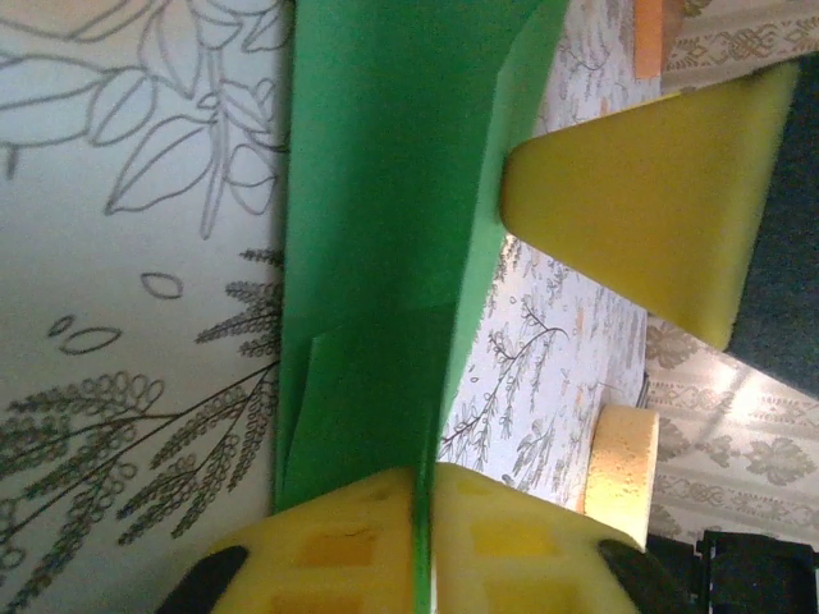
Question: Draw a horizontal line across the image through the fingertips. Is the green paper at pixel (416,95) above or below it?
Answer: above

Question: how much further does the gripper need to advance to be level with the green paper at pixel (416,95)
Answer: around 2.3 centimetres

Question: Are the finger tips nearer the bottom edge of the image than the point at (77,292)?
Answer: yes

